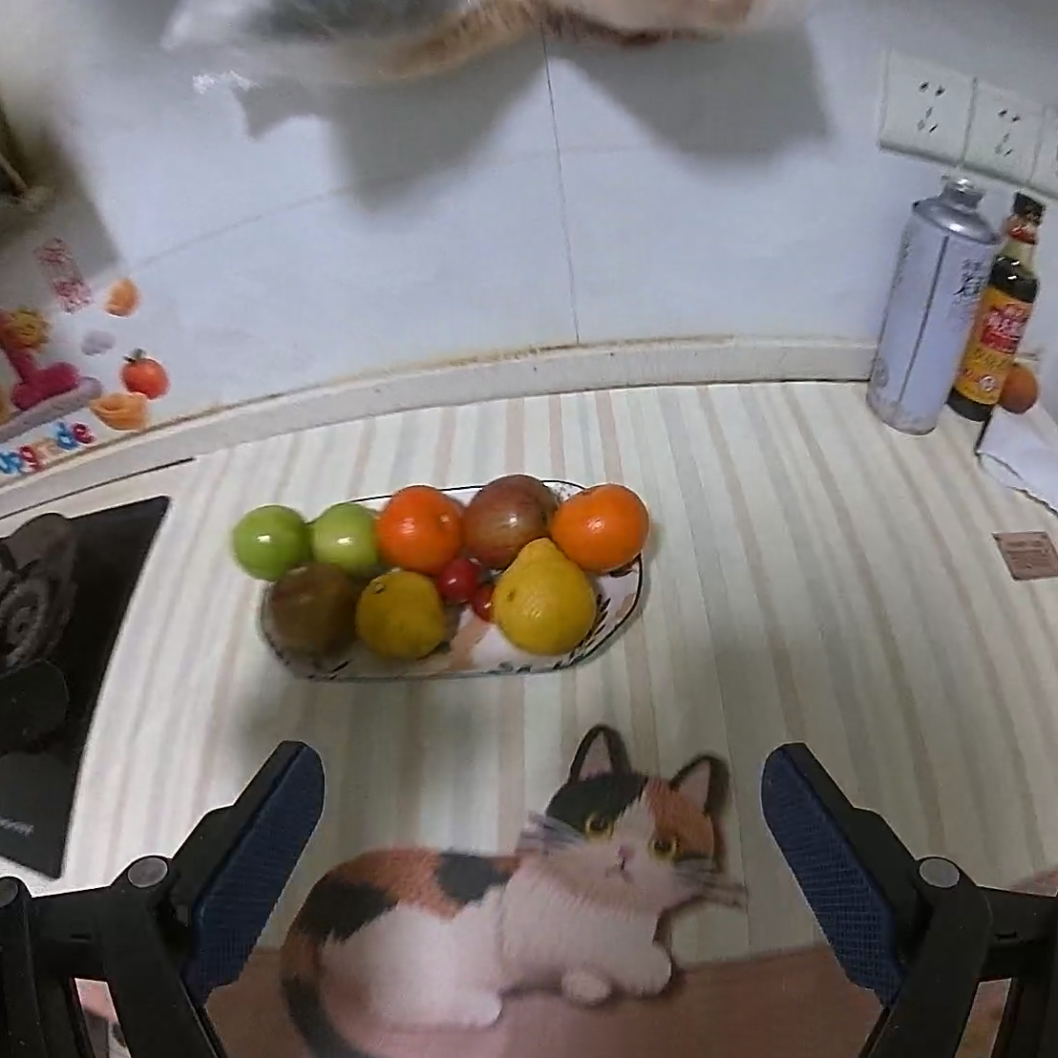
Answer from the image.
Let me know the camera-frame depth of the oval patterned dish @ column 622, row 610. 37.2 cm
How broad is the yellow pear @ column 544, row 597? 6.2 cm
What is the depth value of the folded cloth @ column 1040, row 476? 40.3 cm
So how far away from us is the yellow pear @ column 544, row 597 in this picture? 34.0 cm
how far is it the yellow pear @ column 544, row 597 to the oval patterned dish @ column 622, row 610 5.9 cm
